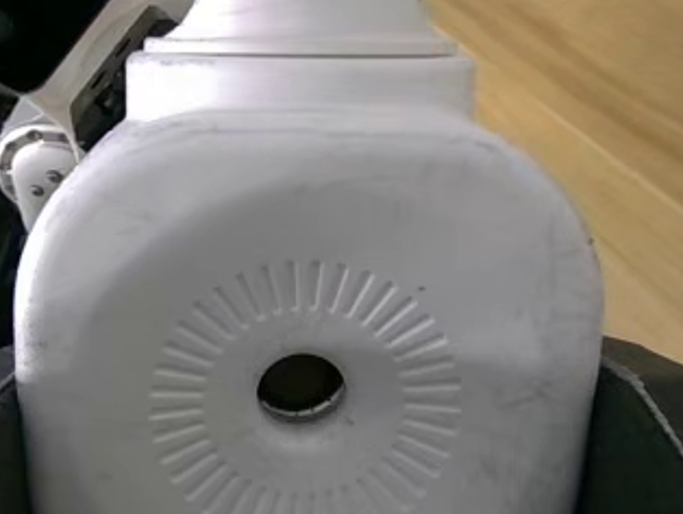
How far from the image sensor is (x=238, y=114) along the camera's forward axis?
75 millimetres

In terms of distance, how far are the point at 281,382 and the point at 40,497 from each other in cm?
2.7

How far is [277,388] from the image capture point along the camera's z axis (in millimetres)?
85

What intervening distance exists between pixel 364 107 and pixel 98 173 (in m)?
0.025

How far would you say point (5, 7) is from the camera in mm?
186

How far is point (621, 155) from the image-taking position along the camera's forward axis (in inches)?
18.05

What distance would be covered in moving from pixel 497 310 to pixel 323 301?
16 millimetres

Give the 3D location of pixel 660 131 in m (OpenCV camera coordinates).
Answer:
(0.155, -0.062, 0.442)

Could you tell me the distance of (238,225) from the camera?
7.4cm

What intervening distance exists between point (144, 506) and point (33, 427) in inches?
0.53

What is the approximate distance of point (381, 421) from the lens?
0.271ft

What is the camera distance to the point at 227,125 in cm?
7.4

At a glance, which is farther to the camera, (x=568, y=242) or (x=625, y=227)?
(x=625, y=227)

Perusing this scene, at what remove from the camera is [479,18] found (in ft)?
2.011

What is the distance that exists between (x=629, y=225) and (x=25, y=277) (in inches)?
15.78

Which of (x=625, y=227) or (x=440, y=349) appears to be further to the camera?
(x=625, y=227)

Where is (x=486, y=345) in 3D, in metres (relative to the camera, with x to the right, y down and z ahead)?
(0.013, 0.008, 0.080)

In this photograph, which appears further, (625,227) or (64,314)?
(625,227)

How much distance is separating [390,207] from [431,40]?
0.060 ft

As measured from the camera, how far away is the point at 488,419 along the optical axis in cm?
8.3

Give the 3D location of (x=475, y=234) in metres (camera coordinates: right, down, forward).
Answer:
(0.012, -0.002, 0.078)
